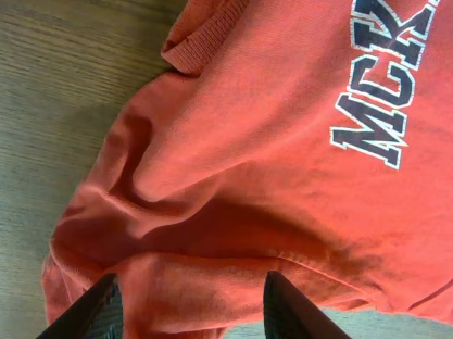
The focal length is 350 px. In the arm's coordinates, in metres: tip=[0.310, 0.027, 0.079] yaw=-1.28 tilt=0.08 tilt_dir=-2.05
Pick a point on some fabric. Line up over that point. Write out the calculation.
Fabric: pixel (267, 171)
Spot straight below the gripper: (184, 162)
Gap right in the image ≈ 0.043 m
Gap up in the image ≈ -0.014 m
Image right, in the arm's axes = (cos(yaw), sin(yaw)) = (cos(-1.28), sin(-1.28)) = (0.287, -0.958)
Image up, in the arm's axes = (-sin(yaw), cos(yaw)) = (0.958, 0.287)
Move = gap right × image right + gap up × image up = 0.043 × (0.287, -0.958) + (-0.014) × (0.958, 0.287) = (-0.001, -0.045) m
Target = tip + move = (0.310, 0.027) + (-0.001, -0.045) = (0.309, -0.018) m
Length of the move = √((-0.001)² + (-0.045)²) = 0.045 m
Lined up already (within 0.02 m)? 0.045 ≥ 0.02, so no
